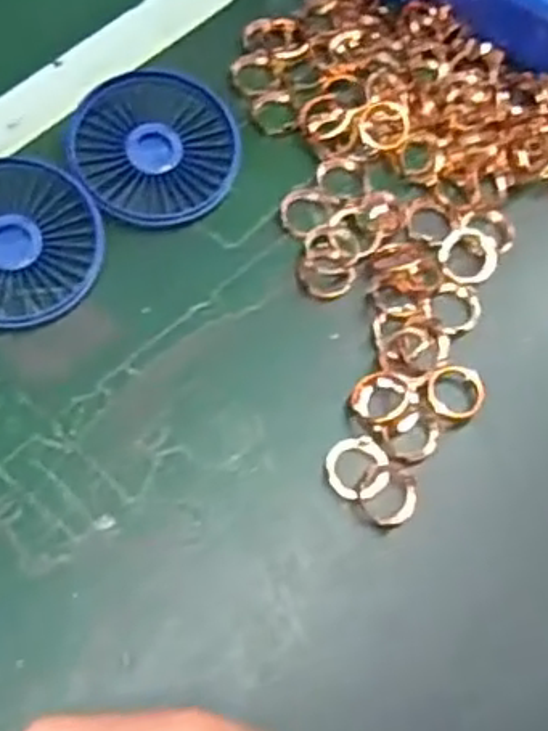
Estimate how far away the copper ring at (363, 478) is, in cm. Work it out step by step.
Edge pixels: (354, 436), (354, 501)
Physical size ≈ 3.0 cm
Size in the image = 501 - 436 = 65 px
Focal length ≈ 900 px
Distance = focal length · physical size / size in the image = 900 · 3.0 / 65 = 41.5 cm
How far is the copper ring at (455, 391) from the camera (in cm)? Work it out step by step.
Edge pixels: (425, 395), (486, 395)
Physical size ≈ 2.9 cm
Size in the image = 486 - 425 = 61 px
Distance = focal length · physical size / size in the image = 900 · 2.9 / 61 = 42.8 cm
